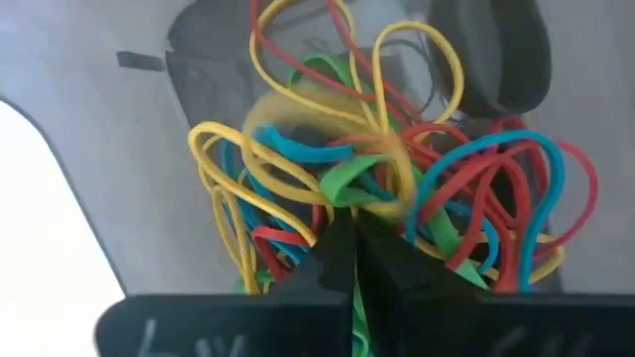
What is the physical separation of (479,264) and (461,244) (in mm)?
19

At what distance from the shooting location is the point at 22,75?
0.13 m

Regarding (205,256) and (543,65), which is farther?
(205,256)

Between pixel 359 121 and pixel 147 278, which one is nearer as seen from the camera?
pixel 359 121

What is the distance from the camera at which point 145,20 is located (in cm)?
12.3

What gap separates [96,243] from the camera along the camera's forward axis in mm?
147

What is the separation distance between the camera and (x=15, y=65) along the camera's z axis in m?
0.13

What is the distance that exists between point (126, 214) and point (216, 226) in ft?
0.14

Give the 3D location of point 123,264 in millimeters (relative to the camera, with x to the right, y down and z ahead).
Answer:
(-89, 40, 148)

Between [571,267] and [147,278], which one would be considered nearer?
[571,267]

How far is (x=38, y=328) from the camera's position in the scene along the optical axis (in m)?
0.16

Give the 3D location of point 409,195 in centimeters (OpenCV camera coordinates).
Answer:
(2.9, 0.6, 10.0)

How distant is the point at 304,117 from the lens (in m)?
0.12

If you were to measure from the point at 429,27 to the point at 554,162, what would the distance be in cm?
6.1

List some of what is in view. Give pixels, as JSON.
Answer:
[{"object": "green band", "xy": [349, 191]}]

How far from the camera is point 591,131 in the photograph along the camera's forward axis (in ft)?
0.37

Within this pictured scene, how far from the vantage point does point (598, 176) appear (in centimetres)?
11.5

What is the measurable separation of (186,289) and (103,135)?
7.6 cm
